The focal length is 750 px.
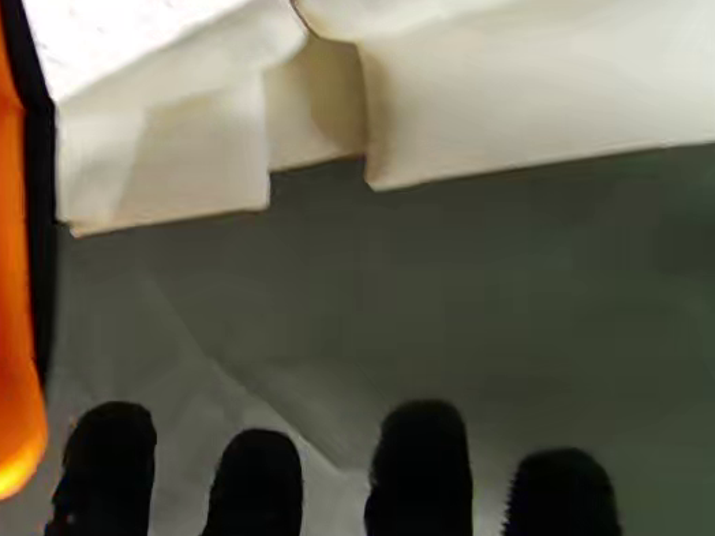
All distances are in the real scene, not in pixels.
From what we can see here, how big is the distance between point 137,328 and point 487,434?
455mm

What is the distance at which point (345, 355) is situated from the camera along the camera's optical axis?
772 mm

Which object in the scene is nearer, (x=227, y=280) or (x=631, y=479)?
(x=631, y=479)

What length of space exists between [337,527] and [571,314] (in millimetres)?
309

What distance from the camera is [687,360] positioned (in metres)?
0.64

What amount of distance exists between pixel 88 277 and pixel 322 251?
1.202 feet

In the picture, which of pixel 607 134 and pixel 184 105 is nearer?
pixel 607 134

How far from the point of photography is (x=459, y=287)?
2.388ft

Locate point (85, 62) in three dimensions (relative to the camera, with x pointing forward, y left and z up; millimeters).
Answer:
(666, 247, 187)

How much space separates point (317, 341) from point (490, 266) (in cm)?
19.1

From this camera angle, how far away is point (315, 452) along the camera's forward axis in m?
0.78

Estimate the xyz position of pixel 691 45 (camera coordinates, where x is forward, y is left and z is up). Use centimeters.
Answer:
(64.9, -24.5, 16.4)

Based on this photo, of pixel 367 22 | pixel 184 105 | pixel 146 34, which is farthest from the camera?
pixel 184 105

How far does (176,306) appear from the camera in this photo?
0.89m

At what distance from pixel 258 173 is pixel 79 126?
1.018 feet

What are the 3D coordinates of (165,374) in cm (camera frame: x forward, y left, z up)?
(88.4, 23.5, -13.0)

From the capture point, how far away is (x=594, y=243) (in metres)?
0.68

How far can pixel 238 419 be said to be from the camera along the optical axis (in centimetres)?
82.8

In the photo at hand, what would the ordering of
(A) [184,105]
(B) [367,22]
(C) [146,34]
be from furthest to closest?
(A) [184,105]
(B) [367,22]
(C) [146,34]

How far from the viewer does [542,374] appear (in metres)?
0.69

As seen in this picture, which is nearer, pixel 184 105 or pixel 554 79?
pixel 554 79

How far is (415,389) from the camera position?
0.73m

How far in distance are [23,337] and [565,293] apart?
1.838ft
